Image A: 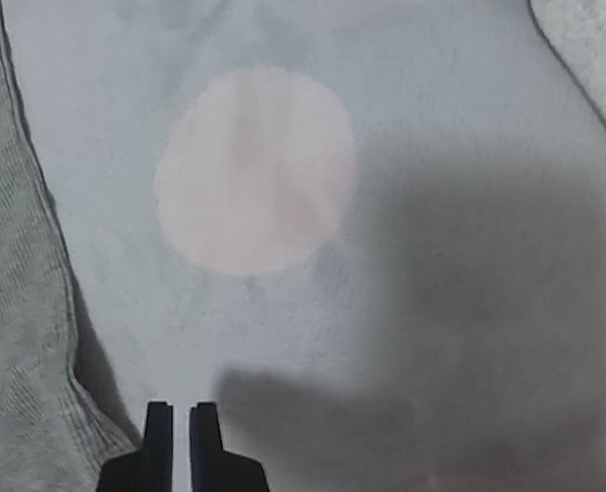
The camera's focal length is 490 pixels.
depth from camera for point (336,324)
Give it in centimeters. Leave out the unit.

17.1

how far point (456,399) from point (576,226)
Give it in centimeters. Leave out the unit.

7.7

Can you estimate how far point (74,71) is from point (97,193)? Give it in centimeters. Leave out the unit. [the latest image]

6.7

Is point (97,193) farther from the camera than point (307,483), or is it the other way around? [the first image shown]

point (97,193)

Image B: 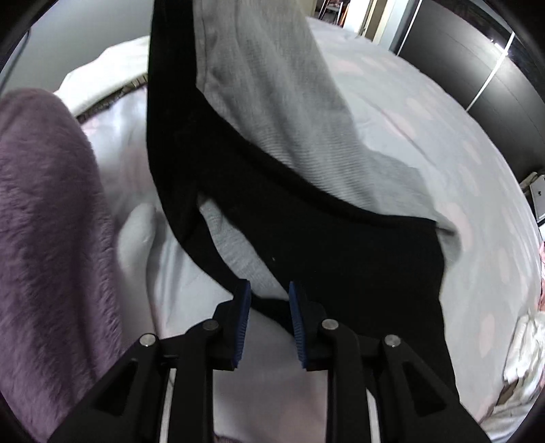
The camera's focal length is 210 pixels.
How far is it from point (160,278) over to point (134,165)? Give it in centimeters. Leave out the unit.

12.2

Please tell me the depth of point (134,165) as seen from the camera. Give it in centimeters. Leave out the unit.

17.9

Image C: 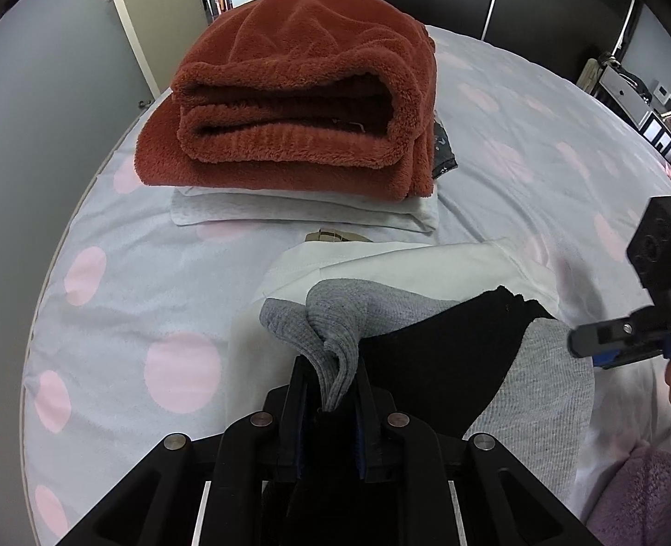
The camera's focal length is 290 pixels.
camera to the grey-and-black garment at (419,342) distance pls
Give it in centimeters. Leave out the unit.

13.3

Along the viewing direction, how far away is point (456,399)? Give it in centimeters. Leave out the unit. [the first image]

16.0

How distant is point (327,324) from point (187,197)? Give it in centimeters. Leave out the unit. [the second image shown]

13.9

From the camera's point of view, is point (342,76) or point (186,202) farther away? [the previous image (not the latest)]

point (342,76)

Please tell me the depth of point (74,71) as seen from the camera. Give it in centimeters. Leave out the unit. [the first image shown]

20.8

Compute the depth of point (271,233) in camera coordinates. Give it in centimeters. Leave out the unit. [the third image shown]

23.6

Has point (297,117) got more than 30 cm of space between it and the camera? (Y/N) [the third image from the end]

N.

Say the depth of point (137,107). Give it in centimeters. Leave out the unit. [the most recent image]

92.0

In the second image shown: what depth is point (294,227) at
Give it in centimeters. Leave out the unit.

16.3

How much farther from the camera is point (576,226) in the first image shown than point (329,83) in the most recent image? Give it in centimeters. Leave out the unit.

3.4

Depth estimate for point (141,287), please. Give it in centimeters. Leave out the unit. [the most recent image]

21.4

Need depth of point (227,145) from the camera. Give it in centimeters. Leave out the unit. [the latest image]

14.6

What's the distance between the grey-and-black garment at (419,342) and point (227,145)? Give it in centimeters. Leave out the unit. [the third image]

15.0

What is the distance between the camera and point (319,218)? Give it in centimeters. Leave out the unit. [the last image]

23.6

